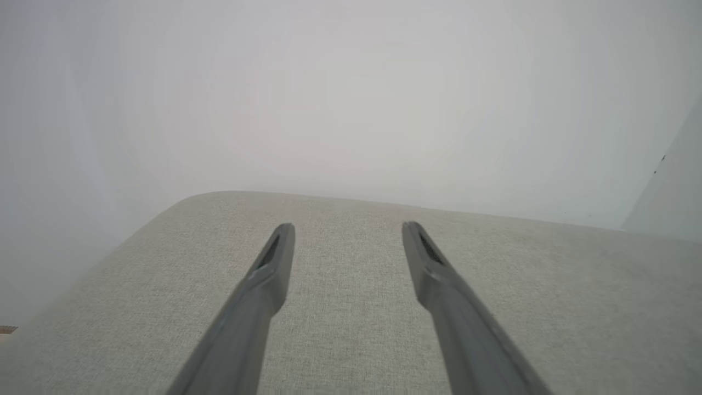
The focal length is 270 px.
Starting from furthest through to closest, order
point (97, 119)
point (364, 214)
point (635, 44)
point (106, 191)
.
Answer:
point (106, 191) → point (97, 119) → point (635, 44) → point (364, 214)

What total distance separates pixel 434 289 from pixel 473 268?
28.0 cm

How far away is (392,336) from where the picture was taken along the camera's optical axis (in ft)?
0.776

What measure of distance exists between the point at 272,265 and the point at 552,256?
412 millimetres

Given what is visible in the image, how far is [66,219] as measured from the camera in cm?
60.8

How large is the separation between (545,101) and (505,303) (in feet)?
1.617

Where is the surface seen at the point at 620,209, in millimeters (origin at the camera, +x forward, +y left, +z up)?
(666, -693, -6)

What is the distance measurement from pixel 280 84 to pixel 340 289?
17.59 inches

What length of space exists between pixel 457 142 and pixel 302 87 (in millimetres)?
353

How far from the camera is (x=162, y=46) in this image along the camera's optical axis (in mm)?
514

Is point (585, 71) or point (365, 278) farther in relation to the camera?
point (585, 71)

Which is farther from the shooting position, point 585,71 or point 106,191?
point 106,191

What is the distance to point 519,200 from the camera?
2.150 ft

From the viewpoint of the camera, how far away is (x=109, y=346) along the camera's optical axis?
213 millimetres

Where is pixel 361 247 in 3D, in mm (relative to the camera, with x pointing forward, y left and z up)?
(346, -12, -51)

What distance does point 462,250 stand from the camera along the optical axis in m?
0.356

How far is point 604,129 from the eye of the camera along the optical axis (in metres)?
0.578

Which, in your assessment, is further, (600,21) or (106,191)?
(106,191)

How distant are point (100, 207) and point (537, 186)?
1105 mm

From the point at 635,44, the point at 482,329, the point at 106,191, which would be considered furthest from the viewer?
the point at 106,191

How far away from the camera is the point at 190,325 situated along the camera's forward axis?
23.4 cm

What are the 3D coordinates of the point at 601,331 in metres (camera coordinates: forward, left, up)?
(0.253, -0.247, -0.123)

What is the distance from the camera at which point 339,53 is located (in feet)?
1.690
